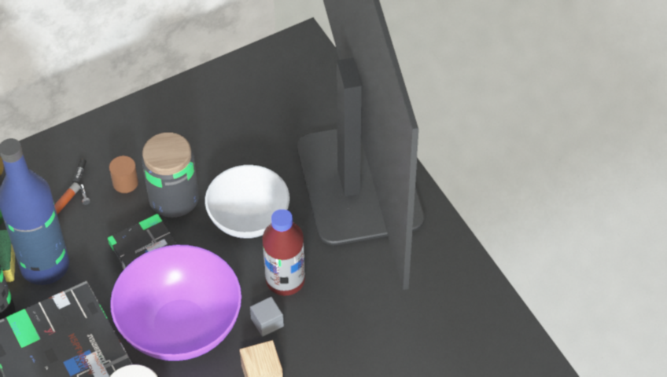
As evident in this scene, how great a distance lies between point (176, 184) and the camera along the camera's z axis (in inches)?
91.70

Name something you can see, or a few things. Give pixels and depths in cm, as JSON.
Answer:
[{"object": "bowl", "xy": [176, 302], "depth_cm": 230.7}, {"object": "monitor", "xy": [381, 133], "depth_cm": 209.2}]

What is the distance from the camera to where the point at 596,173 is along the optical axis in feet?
11.262

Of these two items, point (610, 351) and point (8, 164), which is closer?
point (8, 164)

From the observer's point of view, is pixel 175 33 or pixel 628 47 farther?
pixel 628 47

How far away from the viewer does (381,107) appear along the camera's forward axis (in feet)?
6.739

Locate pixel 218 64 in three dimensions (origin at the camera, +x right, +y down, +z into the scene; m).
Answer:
(-0.196, -0.210, 2.586)

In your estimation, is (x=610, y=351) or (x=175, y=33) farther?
(x=610, y=351)

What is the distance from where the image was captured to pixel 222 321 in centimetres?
227.3

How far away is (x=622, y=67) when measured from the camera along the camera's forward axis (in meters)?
3.615

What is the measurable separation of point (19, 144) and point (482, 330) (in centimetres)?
73.4

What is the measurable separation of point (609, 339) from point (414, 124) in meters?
1.469

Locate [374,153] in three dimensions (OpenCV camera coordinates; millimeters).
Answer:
(59, -51, 2199)

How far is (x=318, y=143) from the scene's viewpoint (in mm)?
2475

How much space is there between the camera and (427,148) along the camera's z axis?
3.478 m

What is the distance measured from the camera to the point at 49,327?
2.224 meters

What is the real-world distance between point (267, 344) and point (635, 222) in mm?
1382

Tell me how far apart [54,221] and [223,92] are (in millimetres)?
437
